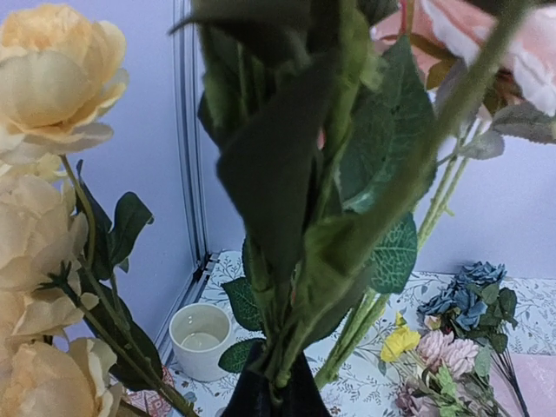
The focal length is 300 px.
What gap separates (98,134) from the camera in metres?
0.071

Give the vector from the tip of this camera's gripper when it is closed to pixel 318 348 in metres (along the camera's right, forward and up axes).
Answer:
(0.072, 0.358, -0.189)

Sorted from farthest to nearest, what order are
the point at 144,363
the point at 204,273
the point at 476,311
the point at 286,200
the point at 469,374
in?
the point at 204,273
the point at 476,311
the point at 469,374
the point at 144,363
the point at 286,200

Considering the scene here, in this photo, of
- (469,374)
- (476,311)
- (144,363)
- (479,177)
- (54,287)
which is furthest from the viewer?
(479,177)

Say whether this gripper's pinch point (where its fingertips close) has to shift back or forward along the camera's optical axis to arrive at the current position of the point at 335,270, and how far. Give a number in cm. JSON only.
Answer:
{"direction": "back", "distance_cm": 3.1}

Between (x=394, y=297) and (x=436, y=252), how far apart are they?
0.142 meters

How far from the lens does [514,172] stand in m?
0.457

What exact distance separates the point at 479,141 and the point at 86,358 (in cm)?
16.0

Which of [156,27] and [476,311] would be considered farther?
[476,311]

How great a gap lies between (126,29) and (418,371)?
2.063ft

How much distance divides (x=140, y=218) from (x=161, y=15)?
39.4 cm

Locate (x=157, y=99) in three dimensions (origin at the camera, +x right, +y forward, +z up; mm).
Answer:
(-181, 413, 162)

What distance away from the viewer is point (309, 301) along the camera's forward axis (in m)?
0.067

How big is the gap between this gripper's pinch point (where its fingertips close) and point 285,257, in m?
0.049

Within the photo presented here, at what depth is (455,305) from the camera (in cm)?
46.1

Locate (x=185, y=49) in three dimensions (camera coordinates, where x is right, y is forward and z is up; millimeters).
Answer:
(-150, 435, 260)

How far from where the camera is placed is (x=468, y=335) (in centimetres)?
43.0

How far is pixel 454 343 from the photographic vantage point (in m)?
0.379

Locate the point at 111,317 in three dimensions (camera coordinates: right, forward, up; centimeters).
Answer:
(-7.2, 11.1, -5.0)

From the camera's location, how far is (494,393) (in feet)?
1.103

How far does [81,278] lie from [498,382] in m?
0.608

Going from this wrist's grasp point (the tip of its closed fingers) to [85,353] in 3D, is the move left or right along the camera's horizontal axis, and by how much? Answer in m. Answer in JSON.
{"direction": "left", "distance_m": 0.068}

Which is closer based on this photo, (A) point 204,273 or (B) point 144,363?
(B) point 144,363

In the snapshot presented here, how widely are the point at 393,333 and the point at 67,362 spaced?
0.462 m

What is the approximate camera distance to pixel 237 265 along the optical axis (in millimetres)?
622

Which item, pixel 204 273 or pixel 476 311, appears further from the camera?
pixel 204 273

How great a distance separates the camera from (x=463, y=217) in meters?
0.530
